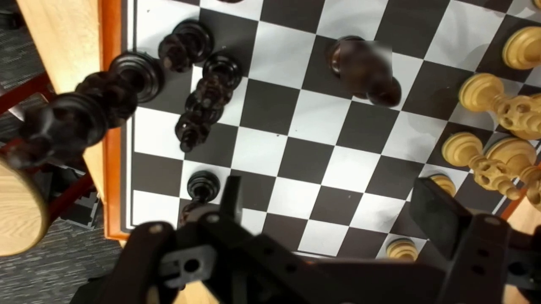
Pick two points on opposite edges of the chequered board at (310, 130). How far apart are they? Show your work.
Physical size ≈ 30.1 cm
Opposite edges: (124, 130), (505, 130)
Size in the image = 505 - 124 = 381 px
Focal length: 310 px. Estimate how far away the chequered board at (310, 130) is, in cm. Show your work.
Depth = focal length × physical size / size in the image = 310 × 30.1 / 381 = 24.5 cm
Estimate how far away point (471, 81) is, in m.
0.221
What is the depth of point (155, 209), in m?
0.282
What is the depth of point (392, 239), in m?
0.302
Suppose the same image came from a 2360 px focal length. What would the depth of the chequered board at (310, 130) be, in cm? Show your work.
Depth = focal length × physical size / size in the image = 2360 × 30.1 / 381 = 186.4 cm
